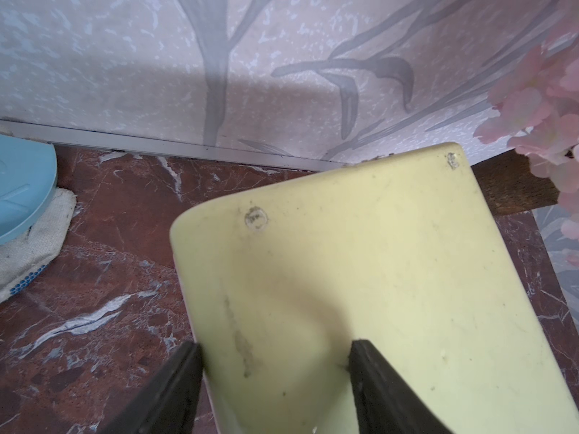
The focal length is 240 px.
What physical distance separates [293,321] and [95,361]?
0.26 m

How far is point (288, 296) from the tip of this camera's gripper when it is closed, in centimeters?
2.2

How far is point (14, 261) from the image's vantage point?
226 millimetres

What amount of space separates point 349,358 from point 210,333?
0.06 meters

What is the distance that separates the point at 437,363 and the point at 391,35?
274 millimetres

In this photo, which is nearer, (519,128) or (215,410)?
(215,410)

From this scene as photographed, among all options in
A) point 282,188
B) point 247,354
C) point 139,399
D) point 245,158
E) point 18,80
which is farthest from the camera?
point 245,158

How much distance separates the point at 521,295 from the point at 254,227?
168 millimetres

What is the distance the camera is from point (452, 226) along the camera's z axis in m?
0.14

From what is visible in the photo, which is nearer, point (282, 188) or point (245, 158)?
point (282, 188)

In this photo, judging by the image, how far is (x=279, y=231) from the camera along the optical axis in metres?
0.10

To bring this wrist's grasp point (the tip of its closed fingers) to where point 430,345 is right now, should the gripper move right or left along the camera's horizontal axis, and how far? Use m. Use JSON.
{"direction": "right", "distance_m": 0.070}

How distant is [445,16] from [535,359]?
27.3 cm

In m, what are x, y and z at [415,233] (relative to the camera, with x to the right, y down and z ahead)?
(0.065, 0.008, 0.130)

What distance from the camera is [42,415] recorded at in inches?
8.29

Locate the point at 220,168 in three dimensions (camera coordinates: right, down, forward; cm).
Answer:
(-10.1, -6.7, 34.9)

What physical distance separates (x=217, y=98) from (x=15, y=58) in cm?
19.0

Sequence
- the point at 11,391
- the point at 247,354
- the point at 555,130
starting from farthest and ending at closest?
the point at 11,391
the point at 555,130
the point at 247,354

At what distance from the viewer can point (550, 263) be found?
1.961 ft

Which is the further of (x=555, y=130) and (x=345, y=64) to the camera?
(x=345, y=64)

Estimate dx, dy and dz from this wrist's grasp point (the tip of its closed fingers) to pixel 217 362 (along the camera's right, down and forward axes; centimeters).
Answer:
(-2.0, -0.2, -1.1)

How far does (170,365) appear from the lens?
0.08 metres

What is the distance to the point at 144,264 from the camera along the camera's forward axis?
0.907 ft

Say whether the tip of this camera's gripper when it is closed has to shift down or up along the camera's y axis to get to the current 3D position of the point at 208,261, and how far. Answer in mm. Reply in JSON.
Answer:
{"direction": "up", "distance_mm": 34}

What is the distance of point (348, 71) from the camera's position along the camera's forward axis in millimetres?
284

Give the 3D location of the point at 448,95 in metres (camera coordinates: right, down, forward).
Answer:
(0.215, -0.155, 0.343)

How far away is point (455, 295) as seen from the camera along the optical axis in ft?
0.43
